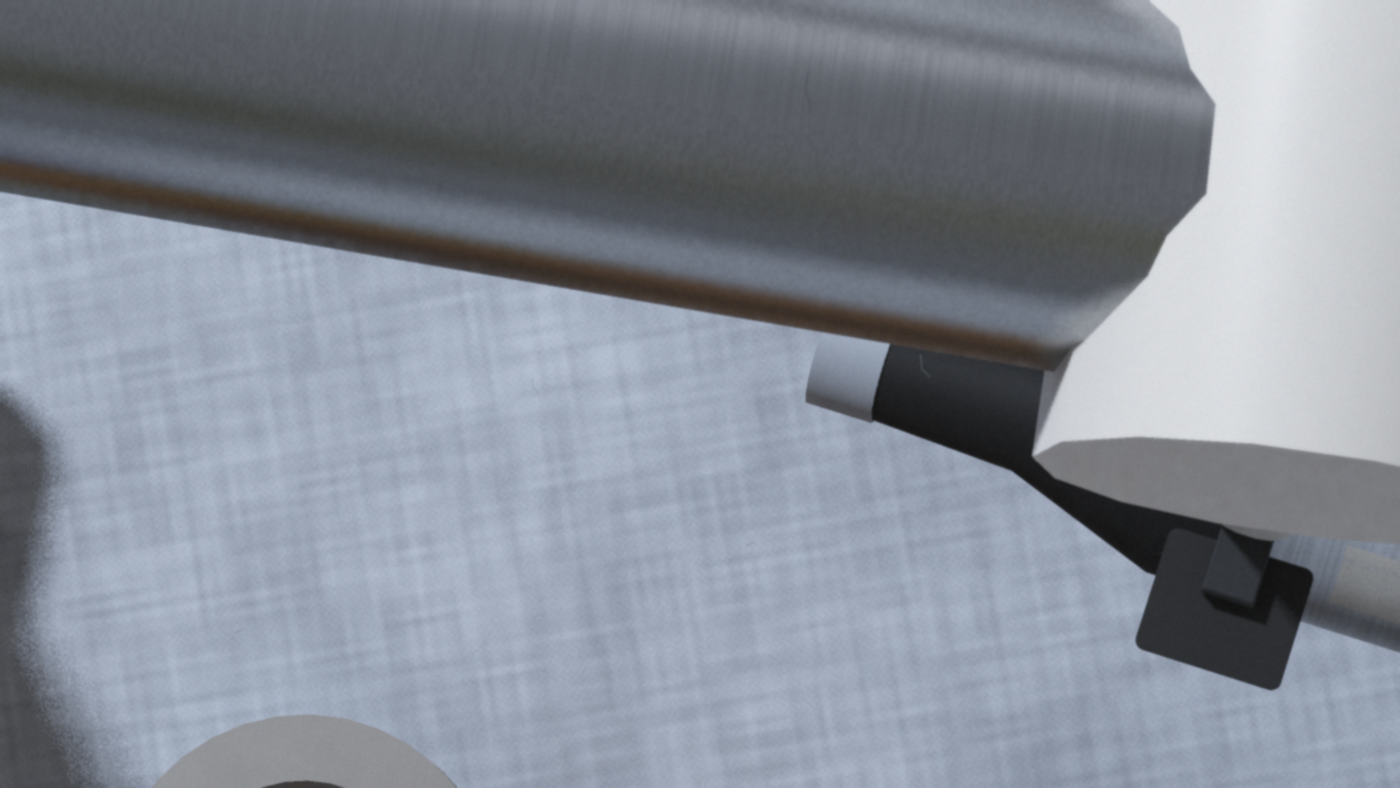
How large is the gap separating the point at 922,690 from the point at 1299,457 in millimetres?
552

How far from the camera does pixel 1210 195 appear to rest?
73.5 cm

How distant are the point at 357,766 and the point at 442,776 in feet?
0.082

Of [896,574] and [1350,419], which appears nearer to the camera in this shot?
[1350,419]

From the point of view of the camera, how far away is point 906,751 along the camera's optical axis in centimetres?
127.0

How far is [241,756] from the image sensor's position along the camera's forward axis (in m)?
1.254

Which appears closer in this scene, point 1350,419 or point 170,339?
point 1350,419

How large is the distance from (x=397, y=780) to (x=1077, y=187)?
0.558 metres

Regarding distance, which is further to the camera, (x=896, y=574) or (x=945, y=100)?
(x=896, y=574)

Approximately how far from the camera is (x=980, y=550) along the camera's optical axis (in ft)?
4.198

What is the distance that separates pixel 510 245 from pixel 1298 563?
13.51 inches

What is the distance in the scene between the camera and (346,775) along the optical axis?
125.2cm

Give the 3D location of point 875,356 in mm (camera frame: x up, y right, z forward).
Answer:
(9, 43, 1057)

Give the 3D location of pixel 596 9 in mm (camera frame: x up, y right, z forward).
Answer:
(65, -18, 730)

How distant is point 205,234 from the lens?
51.46 inches

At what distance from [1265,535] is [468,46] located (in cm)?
28.4

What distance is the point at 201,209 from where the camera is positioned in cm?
74.6

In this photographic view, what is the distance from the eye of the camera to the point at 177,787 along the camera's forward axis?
1254mm

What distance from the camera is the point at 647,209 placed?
2.414 ft

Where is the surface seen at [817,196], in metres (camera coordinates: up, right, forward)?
(0.034, 0.020, 0.734)

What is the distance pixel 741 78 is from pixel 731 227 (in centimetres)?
2.6
